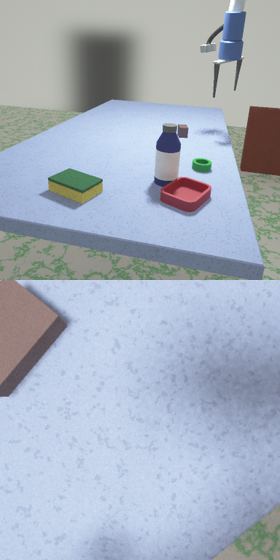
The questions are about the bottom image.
- pixel (204, 324) camera range: 27.6 cm
- the block at (2, 339) camera range: 24.0 cm
- pixel (140, 382) camera range: 27.7 cm
- pixel (51, 355) camera range: 27.6 cm
